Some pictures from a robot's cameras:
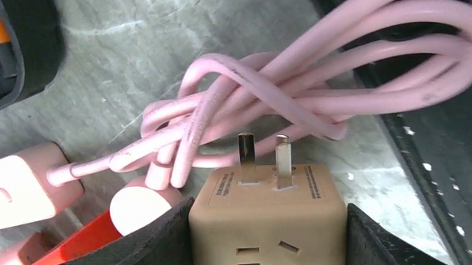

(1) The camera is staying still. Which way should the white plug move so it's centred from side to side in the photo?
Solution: right
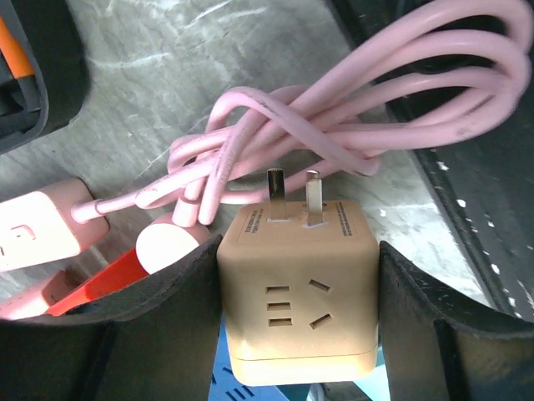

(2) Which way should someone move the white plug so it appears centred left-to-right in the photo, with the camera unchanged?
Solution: right
